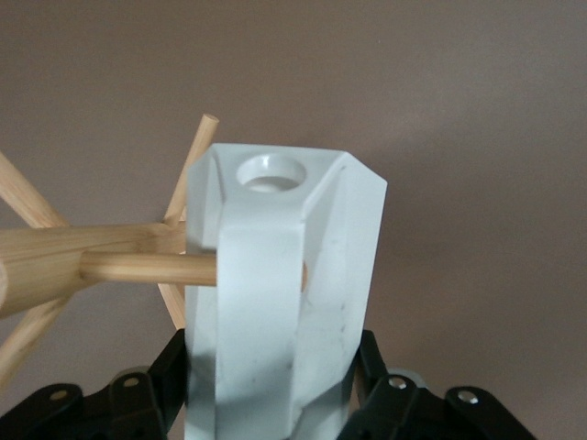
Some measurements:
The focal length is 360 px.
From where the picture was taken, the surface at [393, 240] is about 38.6 cm away.
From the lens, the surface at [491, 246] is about 39.2 cm away.
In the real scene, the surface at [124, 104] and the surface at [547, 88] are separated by 46.0 cm, point to point.
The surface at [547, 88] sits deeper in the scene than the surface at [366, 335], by 24.6 cm.
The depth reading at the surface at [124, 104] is 36.9 cm.
